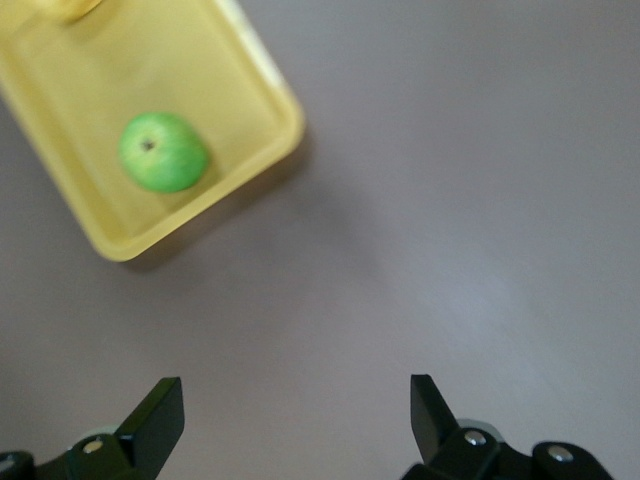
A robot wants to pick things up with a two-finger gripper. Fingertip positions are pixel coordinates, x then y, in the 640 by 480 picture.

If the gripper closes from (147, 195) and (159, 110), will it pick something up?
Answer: Yes

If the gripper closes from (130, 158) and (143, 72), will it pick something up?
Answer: No

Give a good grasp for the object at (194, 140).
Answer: [[153, 198], [176, 110]]

